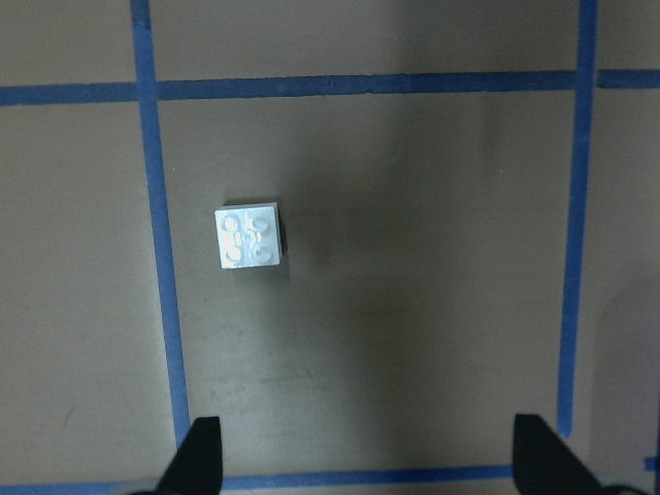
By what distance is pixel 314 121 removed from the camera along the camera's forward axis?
0.271 metres

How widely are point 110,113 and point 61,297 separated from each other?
114mm

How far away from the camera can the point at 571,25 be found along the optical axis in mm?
262

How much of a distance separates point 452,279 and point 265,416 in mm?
145

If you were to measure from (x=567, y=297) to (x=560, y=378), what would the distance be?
5.3cm

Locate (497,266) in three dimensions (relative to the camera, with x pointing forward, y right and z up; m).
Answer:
(0.287, 0.099, -0.010)

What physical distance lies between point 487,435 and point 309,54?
0.258 meters

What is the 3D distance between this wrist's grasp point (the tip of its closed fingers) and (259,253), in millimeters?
129

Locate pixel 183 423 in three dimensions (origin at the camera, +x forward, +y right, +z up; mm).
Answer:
(305, -95, -111)

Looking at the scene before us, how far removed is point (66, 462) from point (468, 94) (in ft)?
1.107

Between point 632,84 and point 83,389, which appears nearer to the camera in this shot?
point 632,84

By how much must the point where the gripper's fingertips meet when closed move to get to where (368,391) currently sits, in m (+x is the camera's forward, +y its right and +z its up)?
(0.142, 0.010, -0.032)

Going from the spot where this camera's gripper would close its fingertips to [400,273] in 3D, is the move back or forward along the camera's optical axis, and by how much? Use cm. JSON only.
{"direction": "forward", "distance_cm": 12.8}

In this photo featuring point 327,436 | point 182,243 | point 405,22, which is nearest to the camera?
point 405,22

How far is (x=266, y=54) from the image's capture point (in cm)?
26.4

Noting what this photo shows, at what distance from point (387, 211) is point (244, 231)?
83 millimetres

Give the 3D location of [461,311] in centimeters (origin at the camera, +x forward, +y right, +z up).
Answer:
(29.3, 7.9, -3.8)

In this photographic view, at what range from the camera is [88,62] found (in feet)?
0.864

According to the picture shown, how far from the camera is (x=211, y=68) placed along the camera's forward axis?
0.265 m

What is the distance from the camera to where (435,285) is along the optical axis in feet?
0.949

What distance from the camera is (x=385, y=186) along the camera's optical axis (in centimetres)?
27.8

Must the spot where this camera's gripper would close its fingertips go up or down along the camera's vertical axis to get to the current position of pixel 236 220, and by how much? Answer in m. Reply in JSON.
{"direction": "up", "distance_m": 0.073}

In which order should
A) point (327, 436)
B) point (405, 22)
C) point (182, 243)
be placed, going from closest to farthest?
point (405, 22)
point (182, 243)
point (327, 436)

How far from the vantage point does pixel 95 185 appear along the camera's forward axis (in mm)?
276

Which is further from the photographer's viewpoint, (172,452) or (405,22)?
(172,452)

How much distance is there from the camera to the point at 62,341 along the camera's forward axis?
0.962 feet

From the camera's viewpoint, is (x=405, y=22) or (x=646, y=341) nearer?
(x=405, y=22)
